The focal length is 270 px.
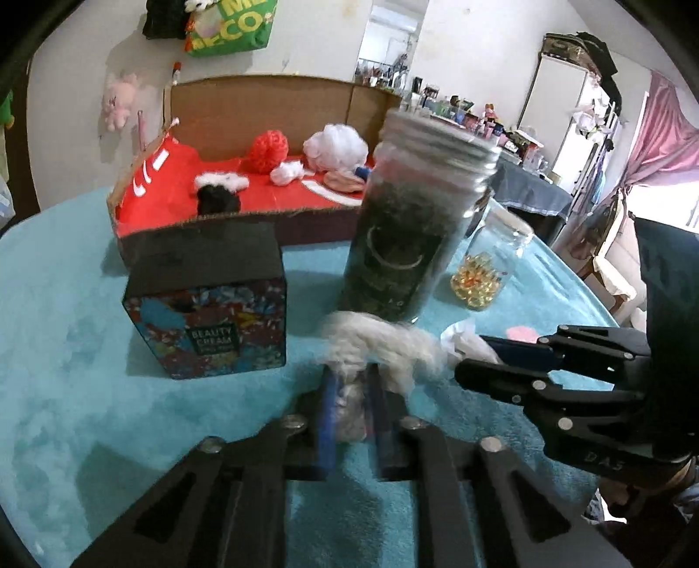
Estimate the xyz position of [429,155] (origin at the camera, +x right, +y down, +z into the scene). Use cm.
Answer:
(3.1, -5.9, 9.2)

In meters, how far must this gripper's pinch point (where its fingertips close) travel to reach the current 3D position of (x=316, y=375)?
0.023

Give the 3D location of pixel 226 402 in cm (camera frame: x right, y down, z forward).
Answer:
(-6.3, 5.1, 12.1)

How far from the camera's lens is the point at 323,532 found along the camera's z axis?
8.6cm

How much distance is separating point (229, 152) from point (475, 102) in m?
1.659

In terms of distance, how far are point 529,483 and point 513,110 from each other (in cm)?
219.8

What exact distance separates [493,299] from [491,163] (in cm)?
14.3

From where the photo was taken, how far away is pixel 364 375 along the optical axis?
11.4cm

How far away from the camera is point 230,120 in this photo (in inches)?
11.79

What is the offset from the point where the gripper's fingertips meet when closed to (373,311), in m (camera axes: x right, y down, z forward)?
(0.014, -0.030, 0.024)

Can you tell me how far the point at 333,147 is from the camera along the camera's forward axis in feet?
1.030

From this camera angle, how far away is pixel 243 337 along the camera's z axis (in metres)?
0.113

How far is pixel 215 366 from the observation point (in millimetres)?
123

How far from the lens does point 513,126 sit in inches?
54.10

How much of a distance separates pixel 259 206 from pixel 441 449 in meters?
0.257

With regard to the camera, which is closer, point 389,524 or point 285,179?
point 389,524

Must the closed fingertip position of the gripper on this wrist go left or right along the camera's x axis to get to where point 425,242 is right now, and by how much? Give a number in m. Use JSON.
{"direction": "right", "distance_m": 0.035}

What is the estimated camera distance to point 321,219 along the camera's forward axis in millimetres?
199

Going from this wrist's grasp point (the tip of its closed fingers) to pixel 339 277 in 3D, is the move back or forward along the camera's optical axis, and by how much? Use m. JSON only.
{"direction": "forward", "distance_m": 0.072}

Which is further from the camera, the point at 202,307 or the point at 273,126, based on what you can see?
the point at 273,126

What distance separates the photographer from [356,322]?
0.125m

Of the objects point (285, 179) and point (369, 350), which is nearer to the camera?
point (369, 350)

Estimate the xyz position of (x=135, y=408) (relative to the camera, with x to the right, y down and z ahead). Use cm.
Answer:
(-11.5, 5.6, 10.1)

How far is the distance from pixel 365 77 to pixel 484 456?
145.7 centimetres

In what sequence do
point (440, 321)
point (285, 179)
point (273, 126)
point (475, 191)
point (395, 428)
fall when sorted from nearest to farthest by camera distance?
1. point (395, 428)
2. point (475, 191)
3. point (440, 321)
4. point (285, 179)
5. point (273, 126)

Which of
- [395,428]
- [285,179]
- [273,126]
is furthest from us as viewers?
[273,126]

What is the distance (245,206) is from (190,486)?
0.251 meters
